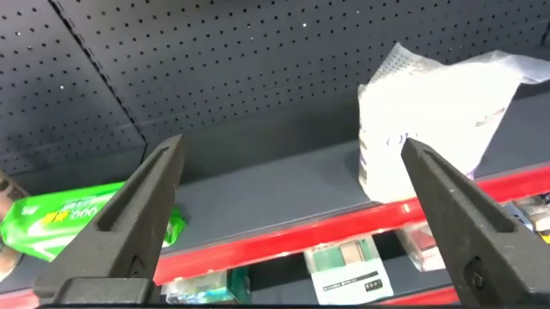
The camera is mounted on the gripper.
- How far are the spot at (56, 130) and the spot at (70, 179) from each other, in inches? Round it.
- 4 inches
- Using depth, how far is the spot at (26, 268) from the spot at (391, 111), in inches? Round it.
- 23 inches
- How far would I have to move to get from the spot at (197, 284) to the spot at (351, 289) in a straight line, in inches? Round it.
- 14 inches
